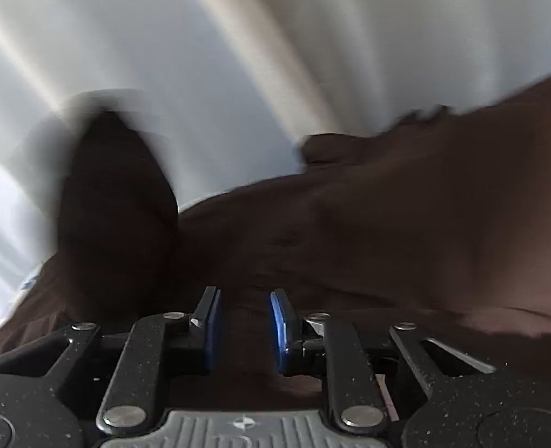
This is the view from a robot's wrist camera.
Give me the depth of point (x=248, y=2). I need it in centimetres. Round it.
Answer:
About 32 cm from the camera.
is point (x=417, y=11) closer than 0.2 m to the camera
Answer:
No
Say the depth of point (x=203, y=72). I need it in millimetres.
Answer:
About 378 mm.
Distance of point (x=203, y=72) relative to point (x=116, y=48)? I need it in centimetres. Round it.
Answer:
9 cm or so.
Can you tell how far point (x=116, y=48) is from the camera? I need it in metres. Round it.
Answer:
About 0.36 m from the camera.
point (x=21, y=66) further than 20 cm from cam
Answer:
Yes
